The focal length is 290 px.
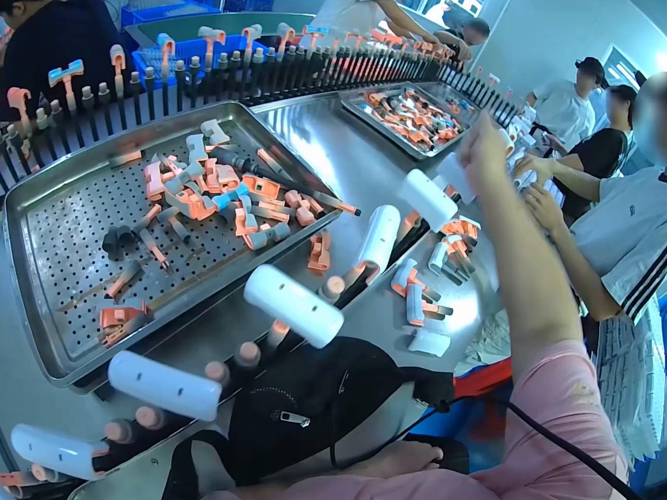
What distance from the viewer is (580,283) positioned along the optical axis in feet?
1.709

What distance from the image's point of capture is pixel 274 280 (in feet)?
0.699

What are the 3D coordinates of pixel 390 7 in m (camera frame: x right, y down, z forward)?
(0.283, -1.095, 0.981)

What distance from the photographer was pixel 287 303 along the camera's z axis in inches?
8.22

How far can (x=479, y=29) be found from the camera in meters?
1.561

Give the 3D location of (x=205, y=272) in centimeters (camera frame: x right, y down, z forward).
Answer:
(-19.7, 3.7, 42.6)

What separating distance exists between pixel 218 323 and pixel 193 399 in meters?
0.323

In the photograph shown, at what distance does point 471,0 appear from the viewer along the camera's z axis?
103.11 inches

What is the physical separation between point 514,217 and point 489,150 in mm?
101

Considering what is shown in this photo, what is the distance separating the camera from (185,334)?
42.4cm

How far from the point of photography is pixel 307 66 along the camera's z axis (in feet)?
2.639

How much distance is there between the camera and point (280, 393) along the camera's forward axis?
1.143 feet

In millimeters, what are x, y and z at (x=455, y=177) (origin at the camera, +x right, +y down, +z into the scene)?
(193, -111, 424)

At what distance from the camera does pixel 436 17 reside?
3.163m

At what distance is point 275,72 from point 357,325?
0.719m
